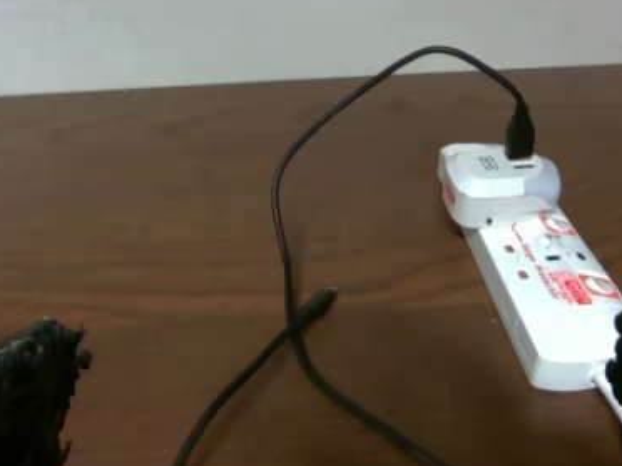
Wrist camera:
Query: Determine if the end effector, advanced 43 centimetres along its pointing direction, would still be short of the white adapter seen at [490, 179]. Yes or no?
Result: No.
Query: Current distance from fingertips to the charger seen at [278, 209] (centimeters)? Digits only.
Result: 31.5
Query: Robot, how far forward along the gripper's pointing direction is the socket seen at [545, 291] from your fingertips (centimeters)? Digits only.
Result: 16.9
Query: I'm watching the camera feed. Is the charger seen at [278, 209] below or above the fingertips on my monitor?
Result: Above.
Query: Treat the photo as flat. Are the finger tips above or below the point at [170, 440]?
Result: Above.
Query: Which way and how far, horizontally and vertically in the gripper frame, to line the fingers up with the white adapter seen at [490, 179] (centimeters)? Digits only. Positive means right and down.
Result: [+9.6, +7.1]
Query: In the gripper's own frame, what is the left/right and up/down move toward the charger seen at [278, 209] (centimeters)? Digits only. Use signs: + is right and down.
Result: [-4.3, +12.3]
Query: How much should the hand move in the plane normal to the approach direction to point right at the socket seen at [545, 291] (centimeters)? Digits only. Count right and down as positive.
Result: [+11.5, +10.9]
